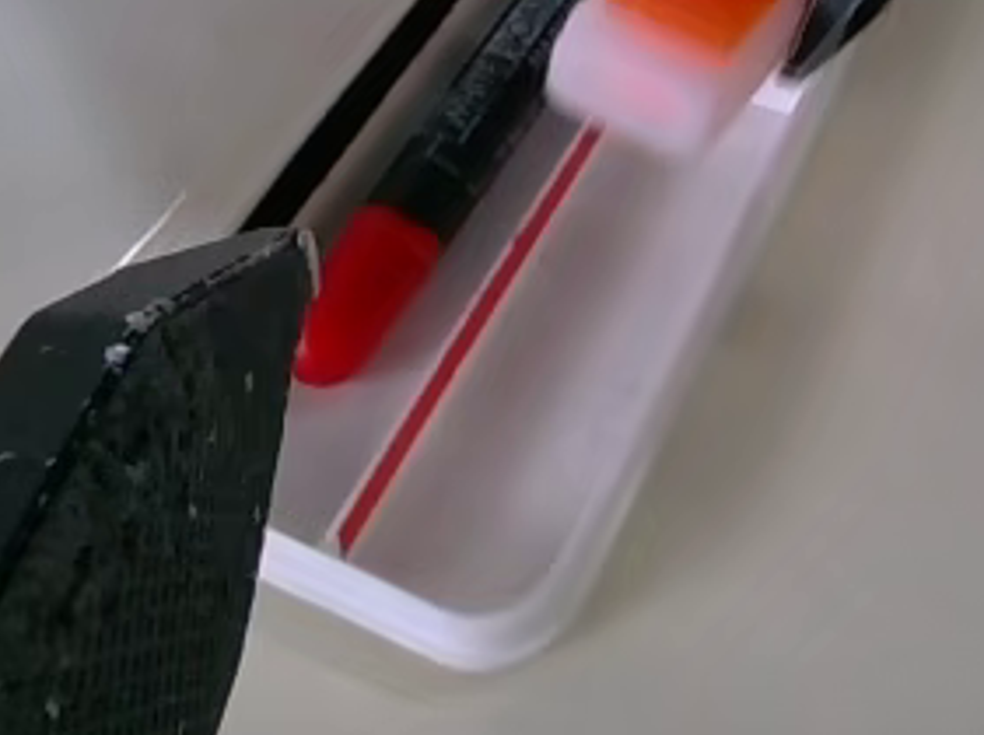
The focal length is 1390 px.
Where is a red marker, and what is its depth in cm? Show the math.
Location: (393, 243)
Opposite edges: (419, 126), (494, 177)
Apparent size = sqrt((494 - 419)^2 + (177 - 126)^2) = 91 px
Real size: about 1.8 cm
Depth = focal length * real size / apparent size = 1390 * 1.8 / 91 = 27.5 cm
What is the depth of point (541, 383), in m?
0.254
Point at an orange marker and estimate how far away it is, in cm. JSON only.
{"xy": [674, 47], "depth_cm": 18.8}
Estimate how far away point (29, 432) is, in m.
0.066
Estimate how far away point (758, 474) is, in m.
0.247
